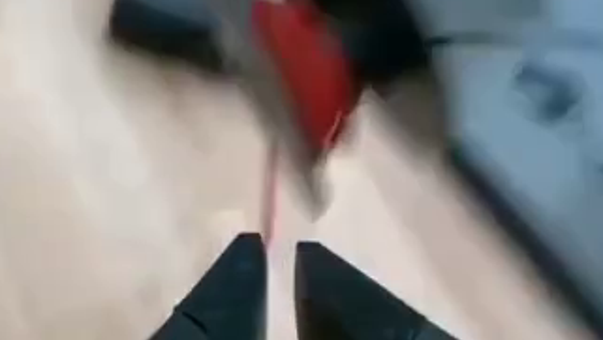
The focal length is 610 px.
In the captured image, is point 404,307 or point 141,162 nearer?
point 404,307

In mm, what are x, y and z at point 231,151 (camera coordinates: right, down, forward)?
(-45, -12, 385)

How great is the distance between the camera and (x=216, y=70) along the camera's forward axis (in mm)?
425

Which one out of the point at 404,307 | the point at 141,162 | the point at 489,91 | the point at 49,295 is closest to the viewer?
the point at 404,307

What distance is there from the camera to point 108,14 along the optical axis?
43.1cm

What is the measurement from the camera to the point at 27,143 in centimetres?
31.8

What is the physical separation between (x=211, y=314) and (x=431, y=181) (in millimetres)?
394

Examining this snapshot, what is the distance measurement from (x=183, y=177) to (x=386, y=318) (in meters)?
0.29

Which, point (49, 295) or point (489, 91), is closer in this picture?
point (49, 295)

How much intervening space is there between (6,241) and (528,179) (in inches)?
77.90

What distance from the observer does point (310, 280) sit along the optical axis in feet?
0.29

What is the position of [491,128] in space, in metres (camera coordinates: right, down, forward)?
(0.643, -0.144, 2.191)

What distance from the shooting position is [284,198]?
1.235 feet

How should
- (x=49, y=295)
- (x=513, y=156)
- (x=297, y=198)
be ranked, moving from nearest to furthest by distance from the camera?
(x=49, y=295) < (x=297, y=198) < (x=513, y=156)

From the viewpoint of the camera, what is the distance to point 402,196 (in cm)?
42.9

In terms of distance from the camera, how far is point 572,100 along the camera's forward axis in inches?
103.68

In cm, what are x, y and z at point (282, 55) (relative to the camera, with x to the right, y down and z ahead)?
(-0.5, -2.6, 13.8)

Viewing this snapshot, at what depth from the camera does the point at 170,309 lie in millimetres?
288

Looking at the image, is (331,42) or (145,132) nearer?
(331,42)

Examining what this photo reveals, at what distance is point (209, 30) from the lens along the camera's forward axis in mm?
406

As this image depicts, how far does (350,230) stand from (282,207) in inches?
1.78

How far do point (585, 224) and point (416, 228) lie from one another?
1.79 m
